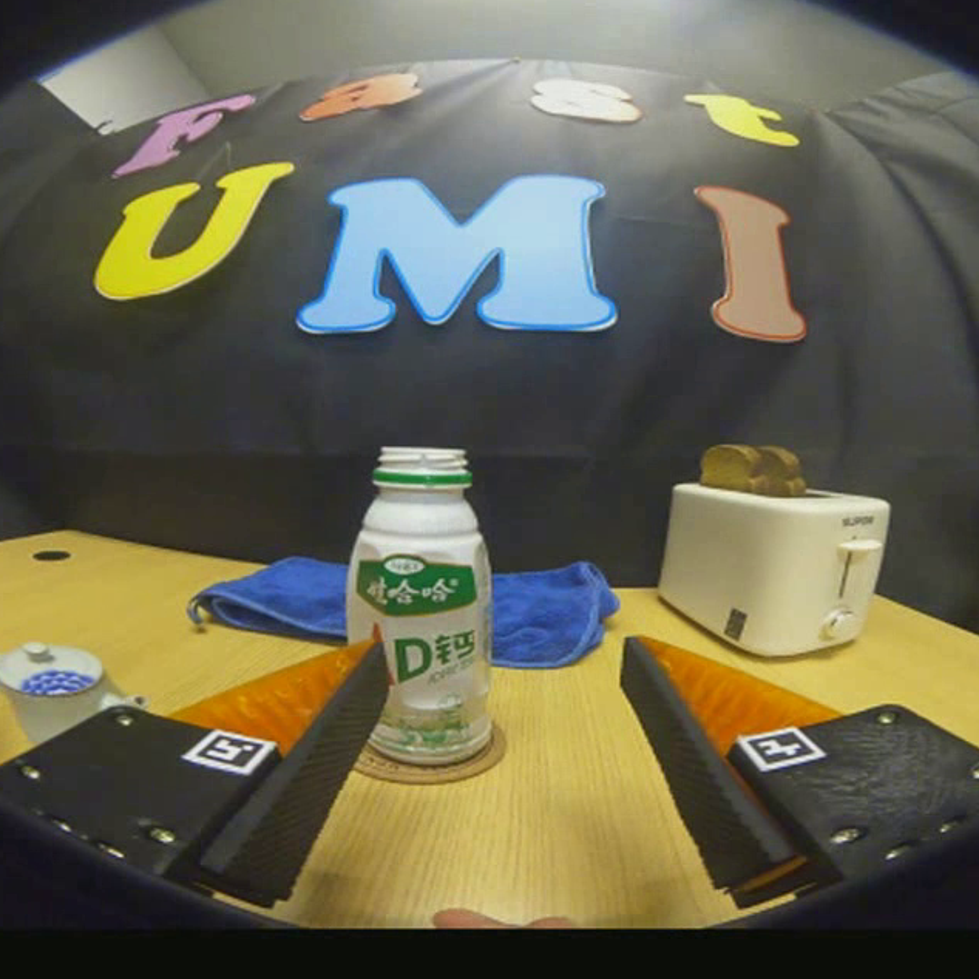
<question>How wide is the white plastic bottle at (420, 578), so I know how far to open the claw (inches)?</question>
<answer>Close to 2.3 inches.</answer>
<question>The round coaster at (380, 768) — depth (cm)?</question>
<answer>Roughly 18.8 centimeters.</answer>
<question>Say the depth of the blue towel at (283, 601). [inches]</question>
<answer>Around 14.3 inches.</answer>
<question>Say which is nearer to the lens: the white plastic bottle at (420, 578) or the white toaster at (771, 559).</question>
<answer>The white plastic bottle is closer.</answer>
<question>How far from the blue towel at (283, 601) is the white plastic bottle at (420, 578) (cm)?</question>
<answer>About 24.1 centimeters, straight-line.</answer>
